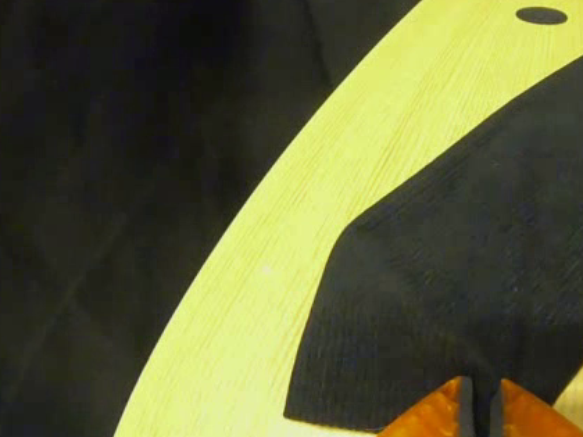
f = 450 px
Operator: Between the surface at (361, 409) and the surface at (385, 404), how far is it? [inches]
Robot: roughly 0.3in
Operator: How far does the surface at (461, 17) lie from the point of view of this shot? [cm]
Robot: I'd estimate 35.7cm.
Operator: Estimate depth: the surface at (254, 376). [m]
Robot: Its depth is about 0.167m.
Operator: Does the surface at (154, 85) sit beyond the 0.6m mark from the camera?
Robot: no
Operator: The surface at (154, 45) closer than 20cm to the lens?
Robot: no
